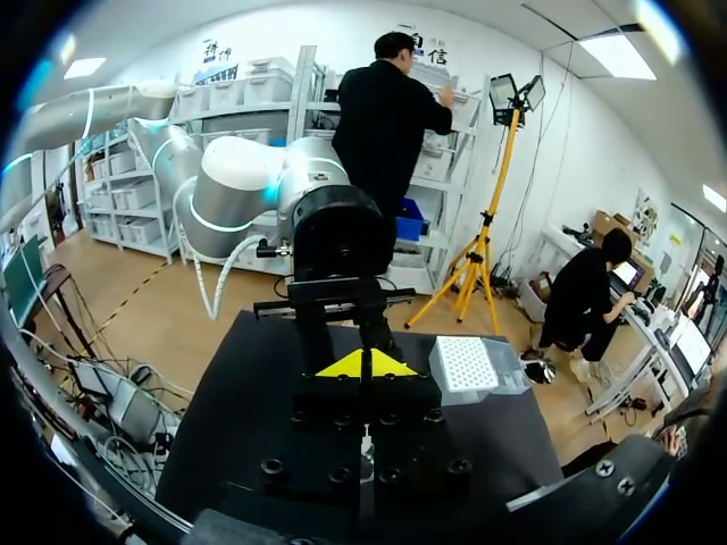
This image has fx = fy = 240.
Between the point at (369, 303) and the point at (192, 159), the object deeper in the scene is the point at (192, 159).
When the point at (257, 75) and the point at (424, 357) are compared by distance to the camera, the closer is the point at (424, 357).
distance from the point at (192, 159) to the point at (369, 303) is roughly 14 inches
Of the point at (203, 332) and the point at (165, 261), the camera is closer to the point at (203, 332).
From the lens, the point at (281, 135) is about 67 inches away.
